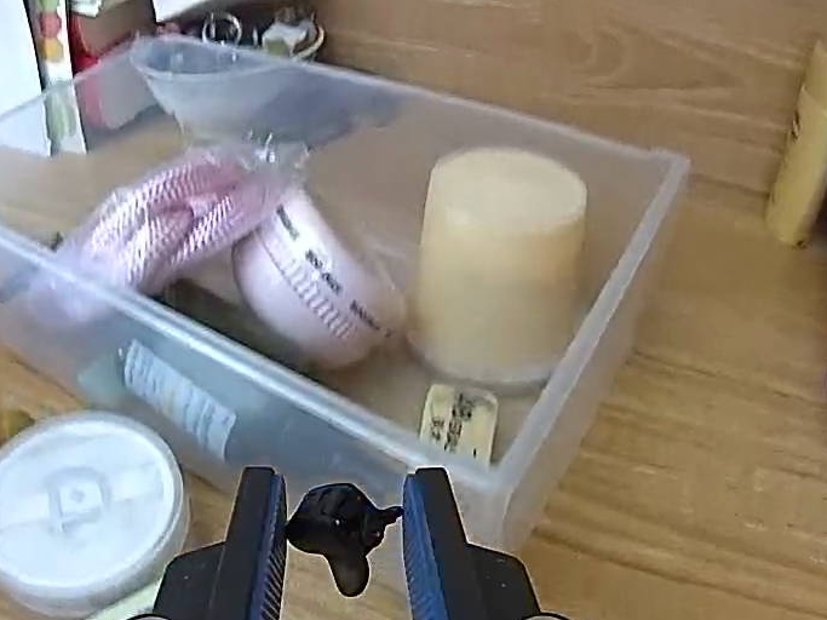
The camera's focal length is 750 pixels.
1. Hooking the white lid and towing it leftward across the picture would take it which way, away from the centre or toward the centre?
Away from the centre
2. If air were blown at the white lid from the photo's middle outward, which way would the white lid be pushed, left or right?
Left
